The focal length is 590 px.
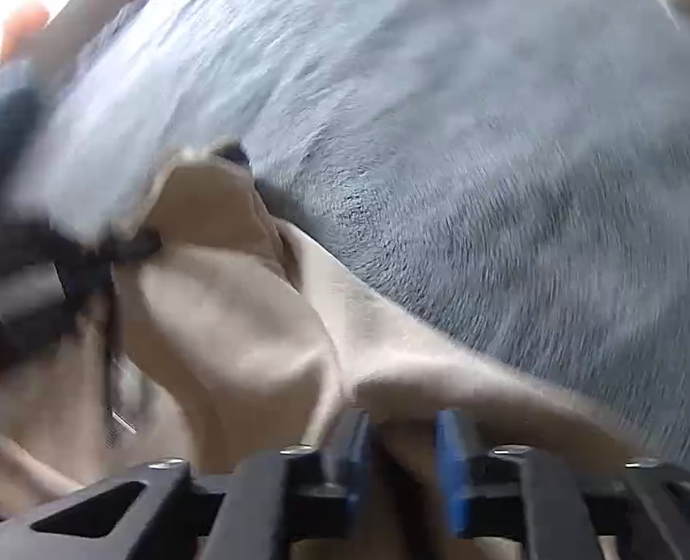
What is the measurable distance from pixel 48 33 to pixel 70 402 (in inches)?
75.17

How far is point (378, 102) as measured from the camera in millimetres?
400

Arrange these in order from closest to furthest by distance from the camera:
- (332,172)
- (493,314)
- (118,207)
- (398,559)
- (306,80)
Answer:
1. (398,559)
2. (493,314)
3. (332,172)
4. (306,80)
5. (118,207)

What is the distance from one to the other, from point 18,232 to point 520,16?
1.071 feet

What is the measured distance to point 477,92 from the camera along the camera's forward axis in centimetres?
34.0

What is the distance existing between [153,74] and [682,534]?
87.4cm

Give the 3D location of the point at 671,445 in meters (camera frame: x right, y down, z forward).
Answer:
(0.108, 0.056, 0.176)

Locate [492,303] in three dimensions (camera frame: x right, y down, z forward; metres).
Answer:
(0.063, 0.010, 0.255)

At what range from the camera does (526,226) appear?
26.6 cm

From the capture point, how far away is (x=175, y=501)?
0.081 metres

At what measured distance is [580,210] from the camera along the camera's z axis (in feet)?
0.819

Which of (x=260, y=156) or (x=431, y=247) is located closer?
(x=431, y=247)

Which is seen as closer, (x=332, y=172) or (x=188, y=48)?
(x=332, y=172)

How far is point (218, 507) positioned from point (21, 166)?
1.311 meters

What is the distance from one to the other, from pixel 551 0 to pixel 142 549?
384 mm

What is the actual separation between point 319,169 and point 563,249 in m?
0.199

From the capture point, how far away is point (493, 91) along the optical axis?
1.091ft

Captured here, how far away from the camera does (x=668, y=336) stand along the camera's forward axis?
196 mm

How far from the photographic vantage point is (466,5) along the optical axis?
1.319ft

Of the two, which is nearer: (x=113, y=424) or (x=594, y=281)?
(x=594, y=281)

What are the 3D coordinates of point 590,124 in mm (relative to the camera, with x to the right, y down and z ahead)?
(118, -76, 271)

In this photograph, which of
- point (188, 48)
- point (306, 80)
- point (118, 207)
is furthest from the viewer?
point (188, 48)

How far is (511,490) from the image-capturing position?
9.0cm
